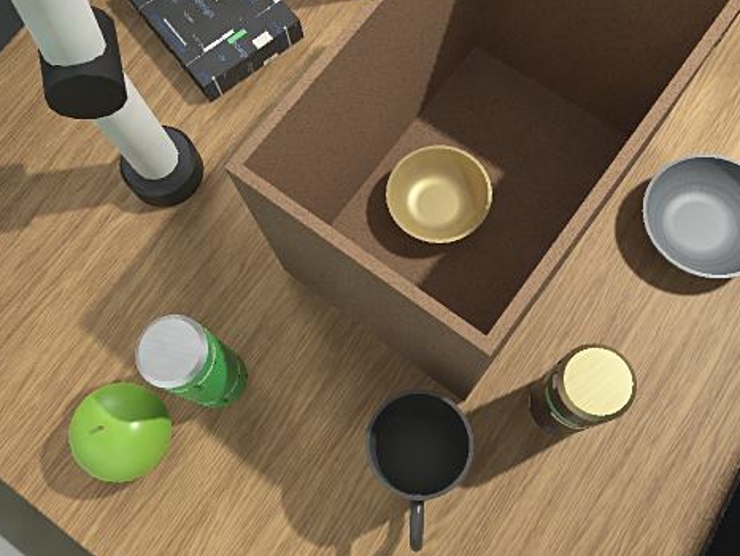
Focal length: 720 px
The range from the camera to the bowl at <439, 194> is 66 cm.
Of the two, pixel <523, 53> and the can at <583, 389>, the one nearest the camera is the can at <583, 389>.
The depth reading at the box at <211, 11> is 71 cm.
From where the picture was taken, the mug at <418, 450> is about 60 cm away.
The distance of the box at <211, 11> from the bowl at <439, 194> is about 29 cm.
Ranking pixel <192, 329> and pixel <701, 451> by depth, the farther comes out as pixel <701, 451>.
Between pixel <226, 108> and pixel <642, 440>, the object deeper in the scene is pixel <226, 108>.
